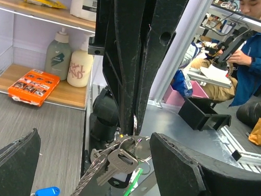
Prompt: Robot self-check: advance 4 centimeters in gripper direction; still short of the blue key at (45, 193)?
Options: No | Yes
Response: Yes

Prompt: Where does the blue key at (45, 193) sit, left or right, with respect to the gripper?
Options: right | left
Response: left

